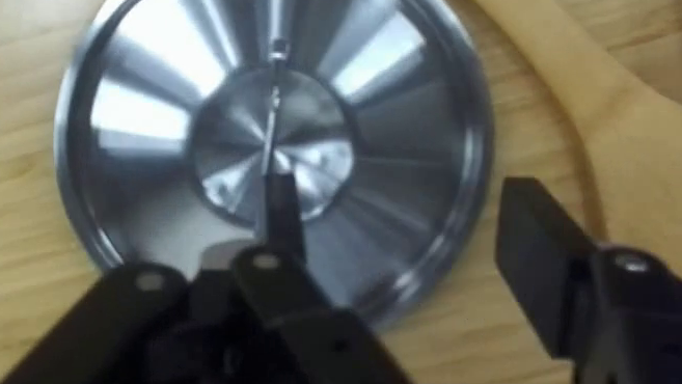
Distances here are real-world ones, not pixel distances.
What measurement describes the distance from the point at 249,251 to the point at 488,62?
11.3 cm

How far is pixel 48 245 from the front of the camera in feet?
0.71

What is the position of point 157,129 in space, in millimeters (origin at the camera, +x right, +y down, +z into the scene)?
(-51, -17, 206)

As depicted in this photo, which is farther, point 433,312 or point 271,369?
point 433,312

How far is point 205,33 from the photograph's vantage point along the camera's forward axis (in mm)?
201

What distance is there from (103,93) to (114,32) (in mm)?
17

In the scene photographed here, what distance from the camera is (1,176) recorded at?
209mm

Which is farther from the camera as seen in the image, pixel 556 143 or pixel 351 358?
pixel 556 143

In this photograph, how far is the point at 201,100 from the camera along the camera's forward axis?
205 mm

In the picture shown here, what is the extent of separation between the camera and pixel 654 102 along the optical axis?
8.32 inches

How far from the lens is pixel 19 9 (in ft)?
0.66

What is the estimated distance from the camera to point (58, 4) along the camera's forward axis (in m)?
0.20

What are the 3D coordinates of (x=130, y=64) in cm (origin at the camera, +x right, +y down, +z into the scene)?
(-5.8, -3.5, 20.2)

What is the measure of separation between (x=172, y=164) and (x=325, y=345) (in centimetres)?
12.2

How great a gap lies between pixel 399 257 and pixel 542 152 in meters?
0.05

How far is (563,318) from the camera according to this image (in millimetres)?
144

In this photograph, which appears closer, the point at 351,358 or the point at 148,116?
the point at 351,358

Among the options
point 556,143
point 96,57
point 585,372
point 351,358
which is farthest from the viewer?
point 556,143

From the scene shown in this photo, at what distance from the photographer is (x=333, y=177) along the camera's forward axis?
0.21 m

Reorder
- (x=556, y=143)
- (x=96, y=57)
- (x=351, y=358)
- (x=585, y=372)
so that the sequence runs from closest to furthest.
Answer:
(x=351, y=358) → (x=585, y=372) → (x=96, y=57) → (x=556, y=143)

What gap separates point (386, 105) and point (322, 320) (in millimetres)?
114

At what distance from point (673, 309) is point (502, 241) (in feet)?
0.21

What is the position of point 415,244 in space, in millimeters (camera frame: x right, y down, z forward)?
(21, 15, 222)
